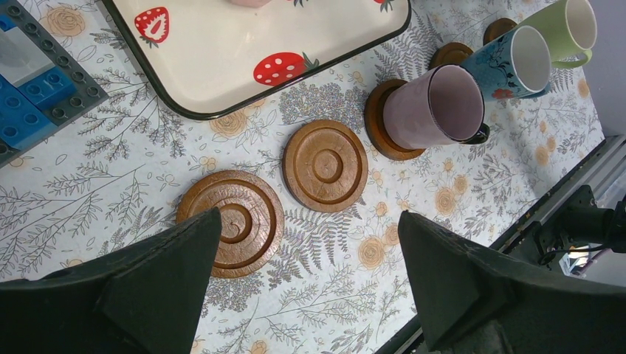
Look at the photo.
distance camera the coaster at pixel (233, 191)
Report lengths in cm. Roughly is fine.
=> The depth is 33 centimetres.
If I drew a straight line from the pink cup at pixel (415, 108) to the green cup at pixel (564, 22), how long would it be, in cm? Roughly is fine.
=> ~28 centimetres
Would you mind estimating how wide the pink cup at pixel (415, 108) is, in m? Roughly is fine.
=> 0.12 metres or so.
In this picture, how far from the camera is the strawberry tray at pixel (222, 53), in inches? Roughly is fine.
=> Around 13 inches.
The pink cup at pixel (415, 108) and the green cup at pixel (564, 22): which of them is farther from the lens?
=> The green cup is the farther one.
